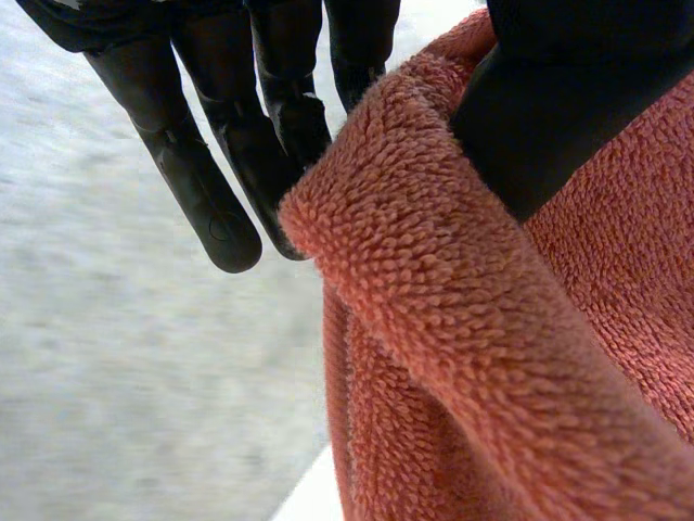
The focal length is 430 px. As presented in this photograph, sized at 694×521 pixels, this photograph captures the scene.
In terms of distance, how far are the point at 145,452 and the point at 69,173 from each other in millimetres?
406

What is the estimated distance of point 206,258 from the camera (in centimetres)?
67.8

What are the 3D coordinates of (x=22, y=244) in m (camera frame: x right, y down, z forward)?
(-0.415, -0.025, 0.537)

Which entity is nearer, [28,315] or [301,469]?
[28,315]

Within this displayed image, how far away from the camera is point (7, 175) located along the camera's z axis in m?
0.563

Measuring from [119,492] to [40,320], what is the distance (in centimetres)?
22.4

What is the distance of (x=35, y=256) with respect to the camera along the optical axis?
21.22 inches

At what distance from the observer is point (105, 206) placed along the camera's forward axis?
62.2 centimetres

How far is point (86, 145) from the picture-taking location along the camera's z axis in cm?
64.6

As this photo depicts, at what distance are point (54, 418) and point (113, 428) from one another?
0.062m

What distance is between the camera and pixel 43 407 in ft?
1.564

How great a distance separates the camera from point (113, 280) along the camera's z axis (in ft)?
1.906

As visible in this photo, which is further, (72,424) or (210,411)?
(210,411)

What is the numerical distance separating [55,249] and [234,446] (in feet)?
1.164

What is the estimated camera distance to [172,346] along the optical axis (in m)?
0.588

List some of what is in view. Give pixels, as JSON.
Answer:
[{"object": "towel", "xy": [455, 325]}]

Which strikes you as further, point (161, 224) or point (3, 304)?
point (161, 224)

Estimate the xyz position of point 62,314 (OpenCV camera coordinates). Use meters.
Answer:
(-0.357, 0.063, 0.528)
